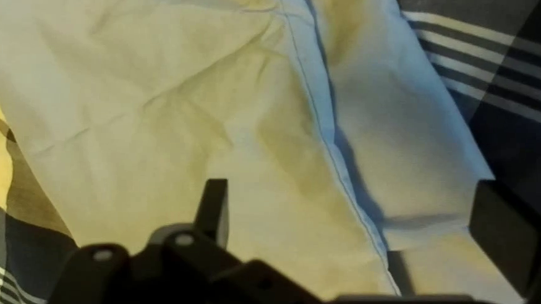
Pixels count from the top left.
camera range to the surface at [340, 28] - 25.7 cm.
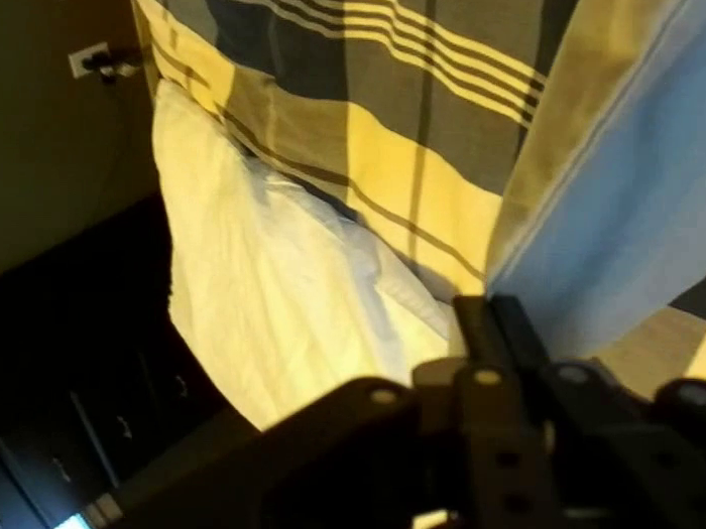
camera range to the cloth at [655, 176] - 16.7 cm.
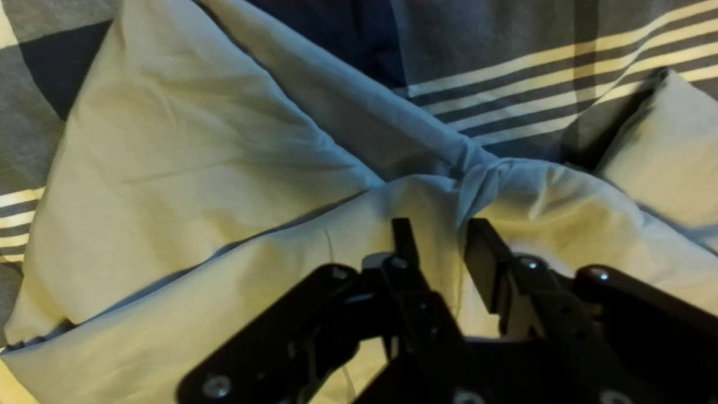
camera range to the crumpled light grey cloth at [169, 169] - 18.9 cm.
